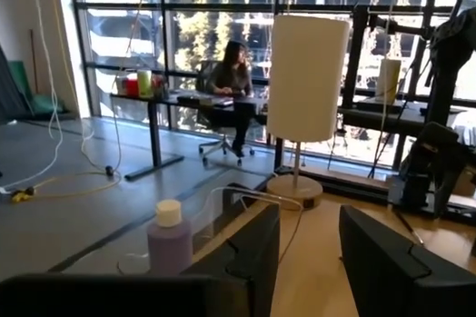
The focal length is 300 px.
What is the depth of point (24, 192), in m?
2.32
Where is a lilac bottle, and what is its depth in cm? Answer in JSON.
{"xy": [170, 241], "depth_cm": 32.9}
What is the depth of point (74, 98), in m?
4.18
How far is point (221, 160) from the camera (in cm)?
338.9
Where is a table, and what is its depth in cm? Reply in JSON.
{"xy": [324, 241], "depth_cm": 58.3}
